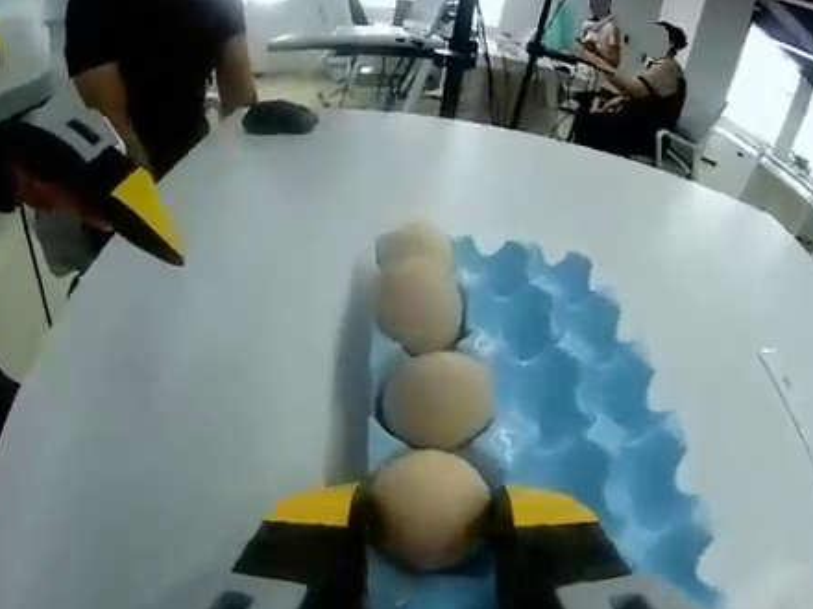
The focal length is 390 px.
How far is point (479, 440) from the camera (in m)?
0.132
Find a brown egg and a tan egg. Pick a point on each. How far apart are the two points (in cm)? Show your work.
Brown egg: pixel (418, 301), depth ≈ 16.9 cm
Tan egg: pixel (431, 497), depth ≈ 10.3 cm
Offset in the image plane ≈ 5.8 cm
Depth offset = 16.9 − 10.3 = 6.6 cm
Total distance = √(offset in the image plane² + depth offset²) = √(5.8² + 6.6²) = 8.8 cm
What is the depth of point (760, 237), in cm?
52.7
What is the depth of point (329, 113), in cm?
50.7
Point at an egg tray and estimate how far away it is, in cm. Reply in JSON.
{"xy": [575, 430], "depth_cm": 15.3}
